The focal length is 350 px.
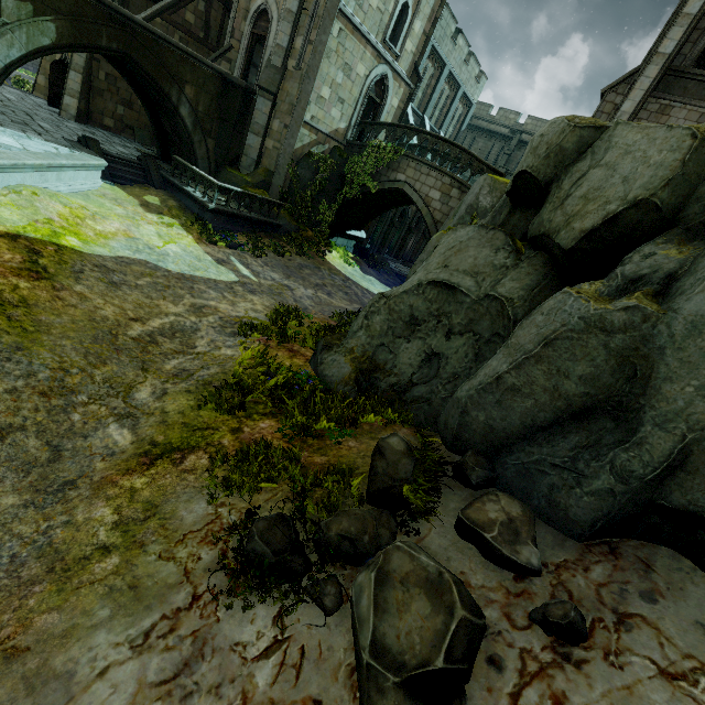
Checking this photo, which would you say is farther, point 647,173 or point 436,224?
point 436,224

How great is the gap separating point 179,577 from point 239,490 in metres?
1.05

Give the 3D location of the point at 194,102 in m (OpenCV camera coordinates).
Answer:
(-7.05, -11.12, 15.71)

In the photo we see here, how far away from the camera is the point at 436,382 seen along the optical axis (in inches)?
259

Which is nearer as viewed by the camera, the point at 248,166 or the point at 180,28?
the point at 248,166

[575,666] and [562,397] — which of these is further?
[562,397]

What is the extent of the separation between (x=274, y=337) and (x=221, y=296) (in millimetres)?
2644

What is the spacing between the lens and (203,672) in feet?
9.43

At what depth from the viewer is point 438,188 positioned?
56.4 feet

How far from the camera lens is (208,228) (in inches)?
574

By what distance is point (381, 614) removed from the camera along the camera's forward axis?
9.16ft

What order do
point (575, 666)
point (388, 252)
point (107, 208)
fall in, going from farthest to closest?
point (388, 252), point (107, 208), point (575, 666)

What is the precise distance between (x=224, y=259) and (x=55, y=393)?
29.5 feet

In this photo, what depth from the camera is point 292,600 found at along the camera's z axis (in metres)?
3.33

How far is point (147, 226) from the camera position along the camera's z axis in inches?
499

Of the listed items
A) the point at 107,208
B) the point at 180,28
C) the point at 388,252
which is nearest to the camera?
the point at 107,208

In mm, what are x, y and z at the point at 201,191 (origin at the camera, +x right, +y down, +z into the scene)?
(-6935, -7389, 16141)

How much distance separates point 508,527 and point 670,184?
452 centimetres

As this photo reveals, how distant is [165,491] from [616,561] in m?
5.09

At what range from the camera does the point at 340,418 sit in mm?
5809

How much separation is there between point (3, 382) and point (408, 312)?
6.96 meters

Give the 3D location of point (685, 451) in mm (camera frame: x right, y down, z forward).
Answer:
(2976, 881, 3148)

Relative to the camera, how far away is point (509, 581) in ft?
11.0
